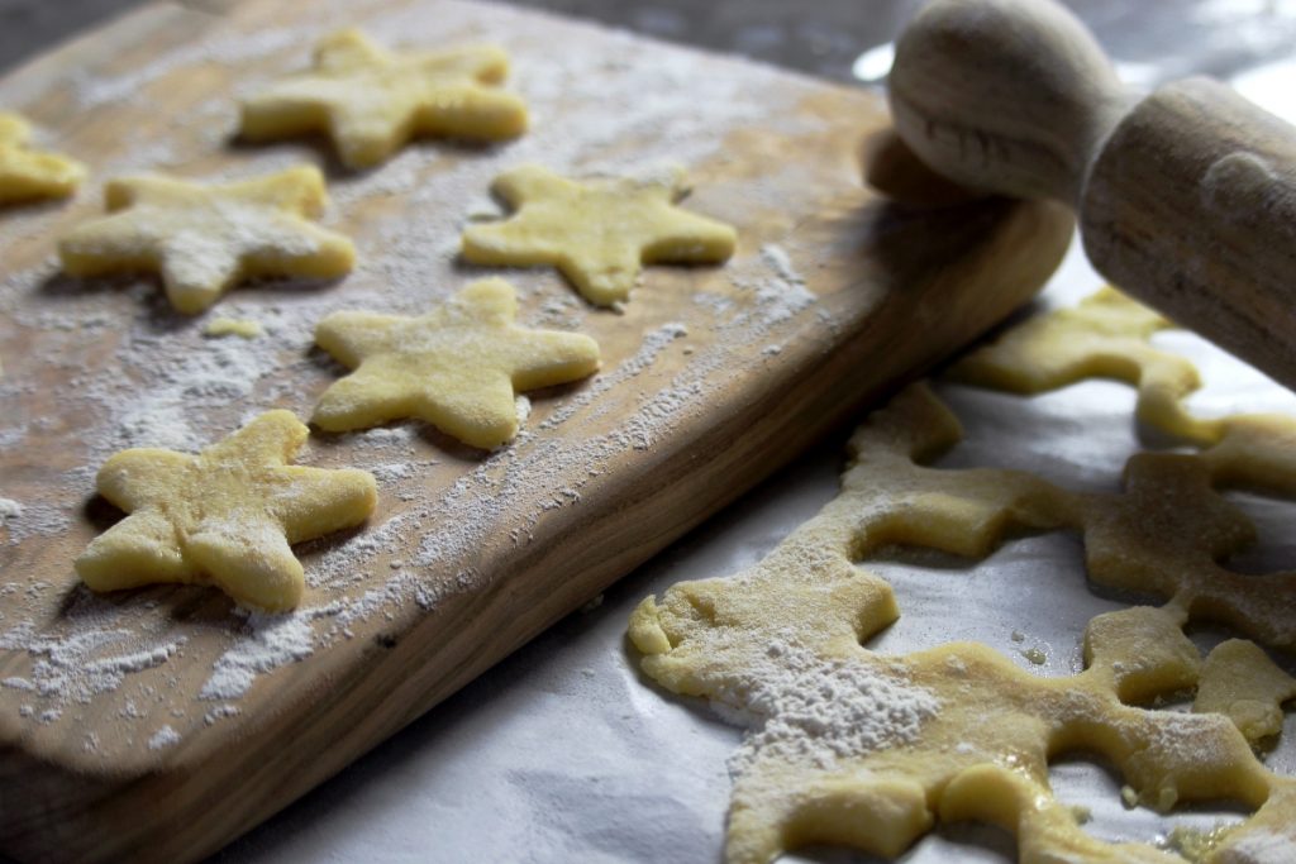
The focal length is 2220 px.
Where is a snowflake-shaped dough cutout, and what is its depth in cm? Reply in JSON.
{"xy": [209, 233], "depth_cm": 54.4}
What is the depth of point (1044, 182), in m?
0.529
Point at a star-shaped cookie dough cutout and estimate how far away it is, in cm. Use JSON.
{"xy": [222, 515], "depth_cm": 45.4}
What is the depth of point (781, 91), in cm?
61.6
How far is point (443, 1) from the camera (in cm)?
67.9
